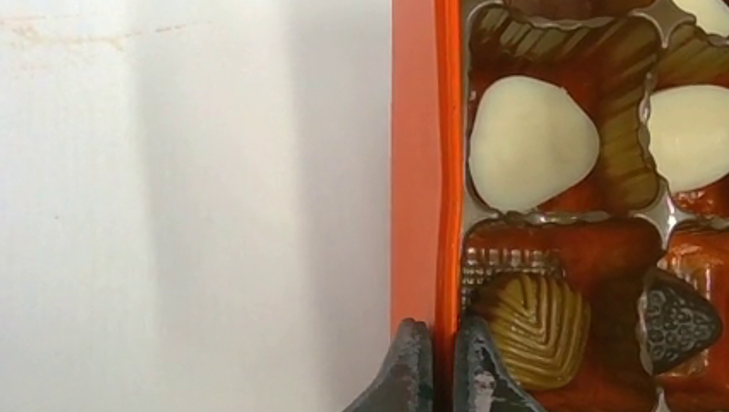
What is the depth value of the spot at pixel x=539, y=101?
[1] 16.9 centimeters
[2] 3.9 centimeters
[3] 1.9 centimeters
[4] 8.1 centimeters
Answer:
1
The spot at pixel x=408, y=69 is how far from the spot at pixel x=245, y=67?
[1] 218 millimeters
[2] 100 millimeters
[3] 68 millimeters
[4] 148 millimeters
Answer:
2
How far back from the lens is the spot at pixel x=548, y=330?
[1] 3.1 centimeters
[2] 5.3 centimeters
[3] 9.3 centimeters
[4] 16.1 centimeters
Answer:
4
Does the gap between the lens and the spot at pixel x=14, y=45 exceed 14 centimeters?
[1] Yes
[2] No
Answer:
1
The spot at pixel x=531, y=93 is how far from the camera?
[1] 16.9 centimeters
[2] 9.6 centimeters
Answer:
1
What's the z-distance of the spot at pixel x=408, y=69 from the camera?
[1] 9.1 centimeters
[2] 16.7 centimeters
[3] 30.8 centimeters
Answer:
2
